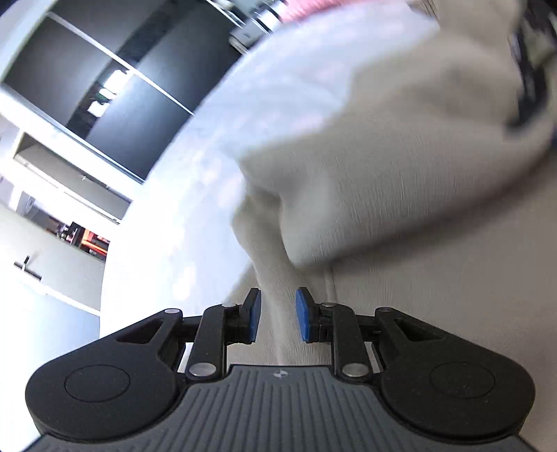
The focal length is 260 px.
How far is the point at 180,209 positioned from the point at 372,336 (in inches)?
23.22

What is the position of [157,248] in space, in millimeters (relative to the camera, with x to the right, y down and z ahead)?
(-305, 42, 593)

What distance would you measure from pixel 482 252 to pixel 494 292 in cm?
3.1

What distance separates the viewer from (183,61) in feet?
5.640

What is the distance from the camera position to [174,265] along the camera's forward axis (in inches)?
18.83

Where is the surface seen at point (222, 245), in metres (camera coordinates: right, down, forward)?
(-0.088, 0.022, 0.391)

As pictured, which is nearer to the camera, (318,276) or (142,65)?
(318,276)

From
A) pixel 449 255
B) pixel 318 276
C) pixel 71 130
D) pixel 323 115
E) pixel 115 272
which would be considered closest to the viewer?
pixel 449 255

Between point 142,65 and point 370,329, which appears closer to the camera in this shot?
point 370,329

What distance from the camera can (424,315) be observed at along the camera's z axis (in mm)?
150

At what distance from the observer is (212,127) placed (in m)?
0.766

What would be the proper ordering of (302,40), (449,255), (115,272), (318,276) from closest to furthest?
(449,255), (318,276), (302,40), (115,272)

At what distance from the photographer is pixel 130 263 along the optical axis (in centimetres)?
72.0

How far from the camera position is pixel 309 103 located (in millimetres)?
429

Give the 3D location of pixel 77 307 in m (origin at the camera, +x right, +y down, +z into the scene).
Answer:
(-1.470, 0.553, 1.398)

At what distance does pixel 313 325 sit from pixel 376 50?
50.9cm

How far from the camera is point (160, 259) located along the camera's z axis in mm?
547

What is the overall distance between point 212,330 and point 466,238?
0.577ft

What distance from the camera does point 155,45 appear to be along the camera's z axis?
154.2 centimetres

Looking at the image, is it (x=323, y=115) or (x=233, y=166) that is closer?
(x=323, y=115)

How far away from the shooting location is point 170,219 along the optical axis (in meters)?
0.615

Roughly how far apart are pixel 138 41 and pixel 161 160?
4.597ft

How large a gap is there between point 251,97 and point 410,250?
25.51 inches
